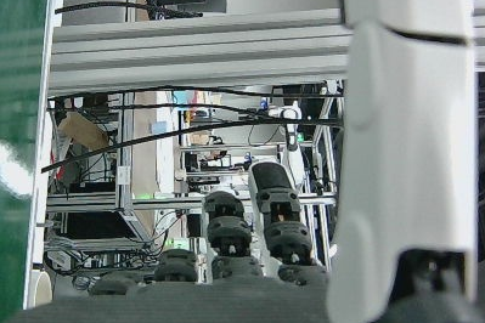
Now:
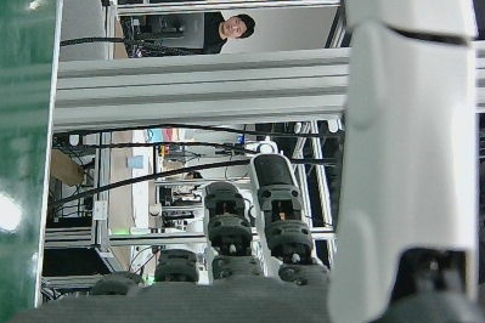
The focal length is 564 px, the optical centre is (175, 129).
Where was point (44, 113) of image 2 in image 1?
[40, 77]
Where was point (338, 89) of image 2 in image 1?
[337, 50]
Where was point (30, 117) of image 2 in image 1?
[21, 78]
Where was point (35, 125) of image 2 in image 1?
[27, 87]
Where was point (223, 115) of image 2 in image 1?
[222, 78]
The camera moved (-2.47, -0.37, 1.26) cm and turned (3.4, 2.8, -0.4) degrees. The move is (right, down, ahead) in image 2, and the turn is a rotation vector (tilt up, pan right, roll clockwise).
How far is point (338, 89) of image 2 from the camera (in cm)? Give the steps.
Same point in image 1: (337, 50)
Lens distortion: small
Corrected for the turn = (337, 50) rotated by (-3.4, -2.8, 0.4) degrees = (307, 86)
Parallax in x = 307 - 338 = -31 px
Pixels from centre = 307 - 175 = 132 px
Depth = (focal length * move right - pixels from centre * move ahead) / parallax = (564 * (-2.47) - 132 * 1.26) / (-31) = (-1393.08 - 166.32) / (-31) = -1559.4 / (-31) = 50.3 cm
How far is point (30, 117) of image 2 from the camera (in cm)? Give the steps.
Same point in image 1: (21, 78)
Lens distortion: small
Corrected for the turn = (21, 78) rotated by (-3.4, -2.8, 0.4) degrees = (-8, 110)
Parallax in x = -8 - 30 = -38 px
Pixels from centre = -8 - 175 = -183 px
Depth = (focal length * move right - pixels from centre * move ahead) / parallax = (564 * (-2.47) - (-183) * 1.26) / (-38) = (-1393.08 - (-230.58)) / (-38) = -1162.5 / (-38) = 30.6 cm
